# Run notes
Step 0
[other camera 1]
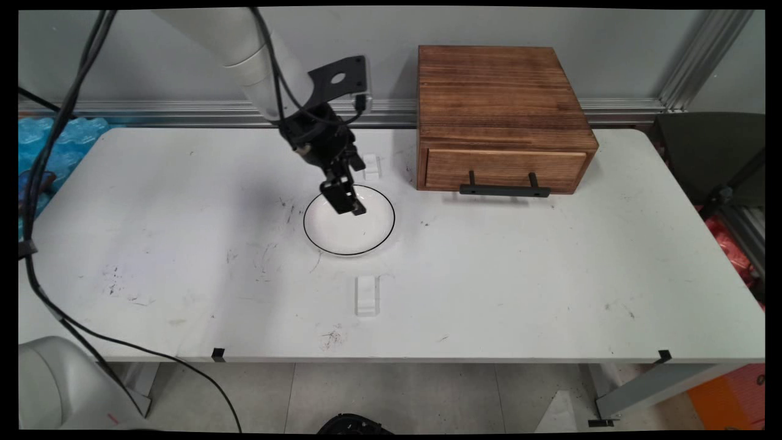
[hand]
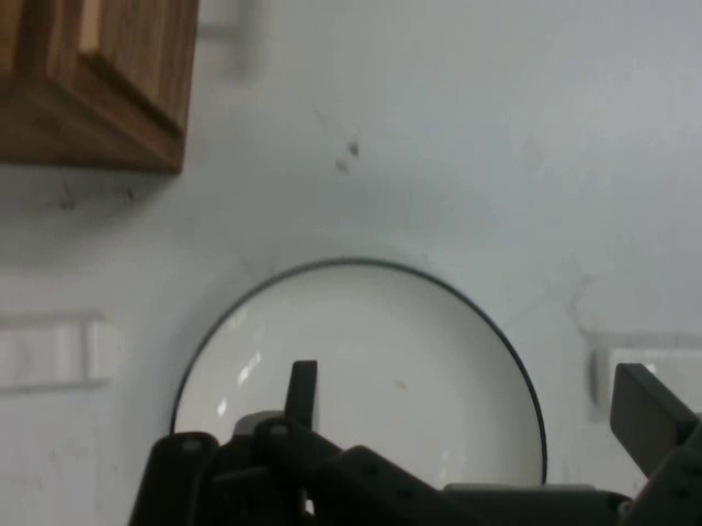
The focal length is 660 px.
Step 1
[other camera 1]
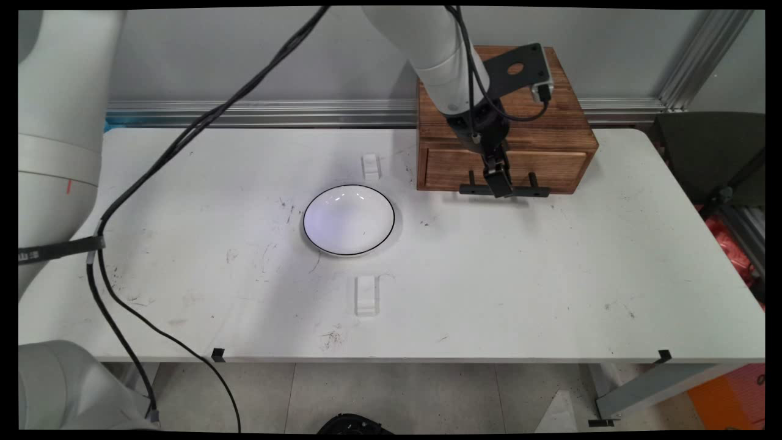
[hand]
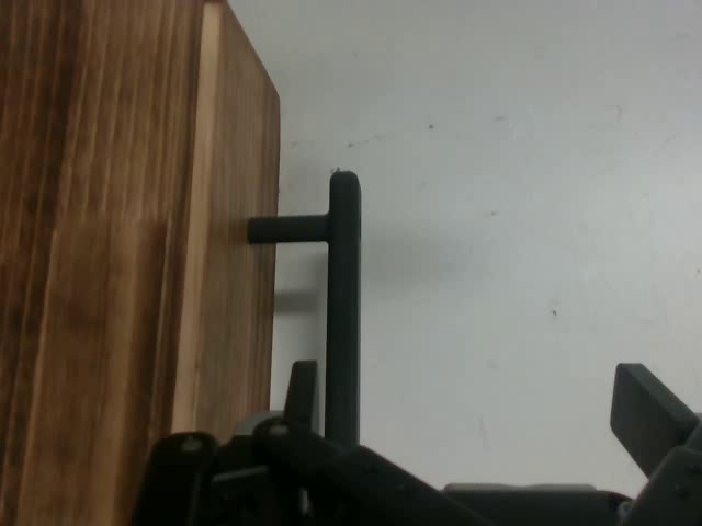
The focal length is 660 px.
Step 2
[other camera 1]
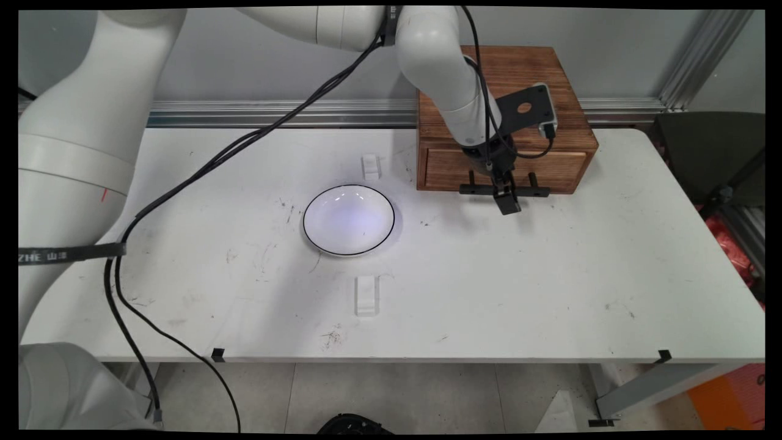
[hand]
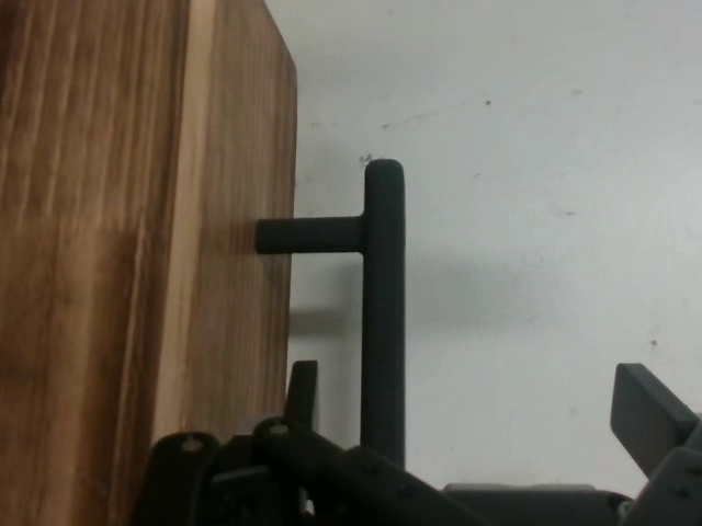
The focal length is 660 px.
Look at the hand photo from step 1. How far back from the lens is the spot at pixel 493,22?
Roughly 40.5 cm.
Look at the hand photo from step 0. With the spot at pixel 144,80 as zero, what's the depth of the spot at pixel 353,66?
The spot at pixel 353,66 sits 5.6 cm further back.
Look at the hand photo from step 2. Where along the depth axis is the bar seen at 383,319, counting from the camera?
It's roughly 22.3 cm from the lens.
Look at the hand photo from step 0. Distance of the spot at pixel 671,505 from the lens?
Roughly 9.9 cm from the viewpoint.
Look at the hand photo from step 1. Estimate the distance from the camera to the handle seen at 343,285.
Close to 30.2 cm.
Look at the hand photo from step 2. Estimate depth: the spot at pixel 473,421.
Approximately 27.9 cm.
